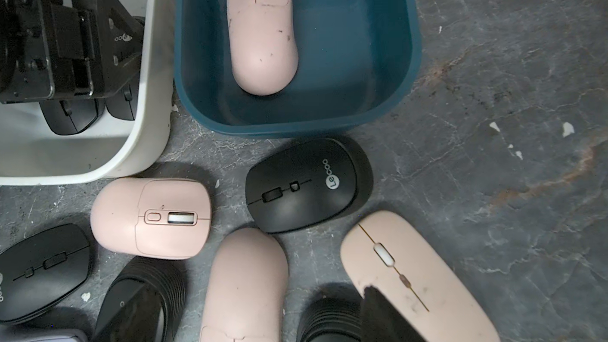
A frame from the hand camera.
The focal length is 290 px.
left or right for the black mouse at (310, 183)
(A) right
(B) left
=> A
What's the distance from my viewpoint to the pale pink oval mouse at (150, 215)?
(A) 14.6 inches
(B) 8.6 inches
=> B
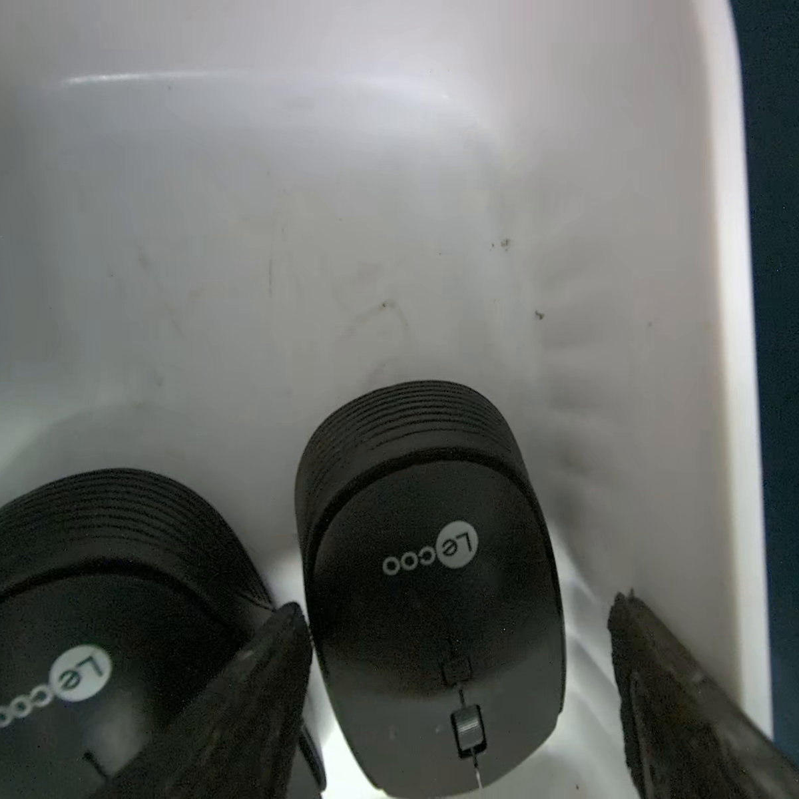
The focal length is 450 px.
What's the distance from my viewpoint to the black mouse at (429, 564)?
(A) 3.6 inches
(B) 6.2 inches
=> A
